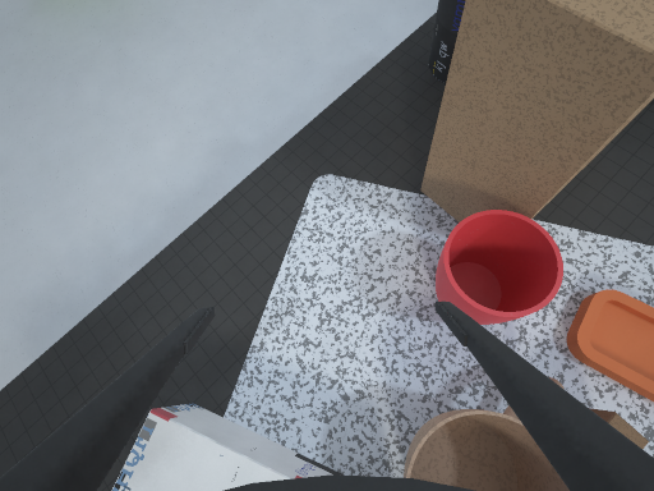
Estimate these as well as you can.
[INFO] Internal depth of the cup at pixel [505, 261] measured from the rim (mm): 79
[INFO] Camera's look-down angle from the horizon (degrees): 68
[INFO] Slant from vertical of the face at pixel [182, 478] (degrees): 90
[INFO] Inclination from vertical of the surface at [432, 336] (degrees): 90
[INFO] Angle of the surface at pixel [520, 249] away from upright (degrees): 4
